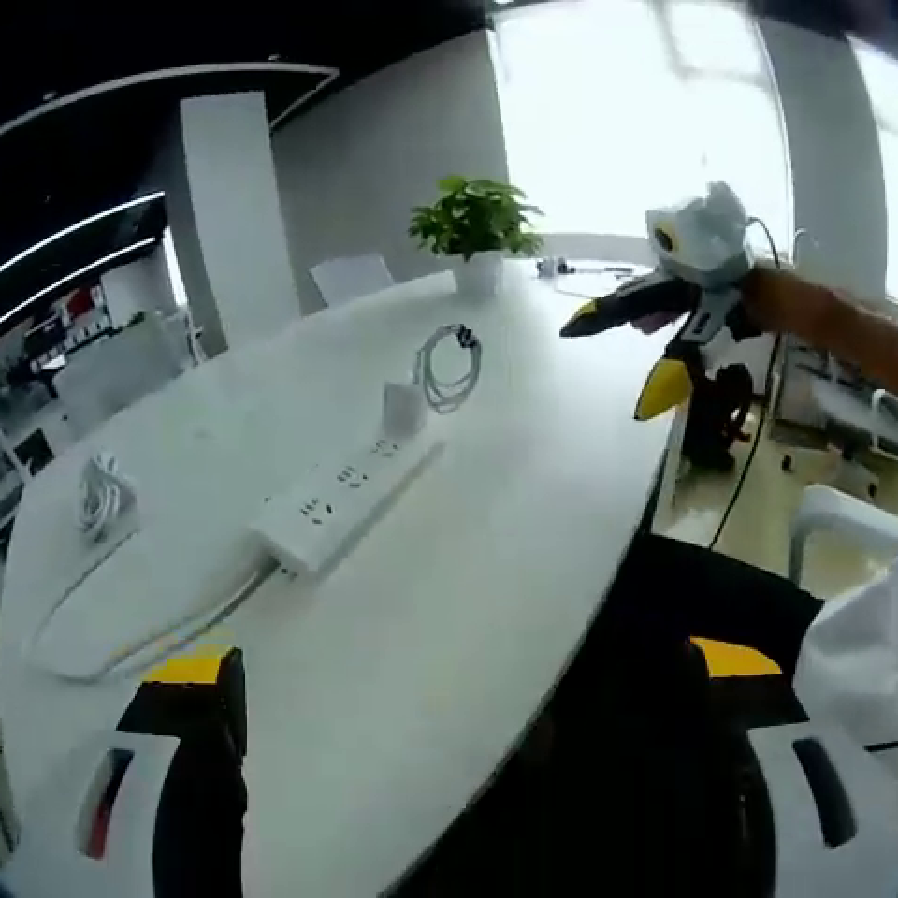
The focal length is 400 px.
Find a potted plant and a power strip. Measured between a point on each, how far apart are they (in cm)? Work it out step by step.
Potted plant: at (476, 223), depth ≈ 85.4 cm
Power strip: at (313, 522), depth ≈ 27.3 cm
Gap across the image ≈ 66.7 cm
Depth gap = 85.4 - 27.3 = 58.1 cm
Total distance = √(gap across the image² + depth gap²) = √(66.7² + 58.1²) = 88.5 cm
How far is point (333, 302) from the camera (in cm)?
142.1
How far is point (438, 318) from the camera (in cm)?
83.6
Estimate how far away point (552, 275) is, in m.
1.215
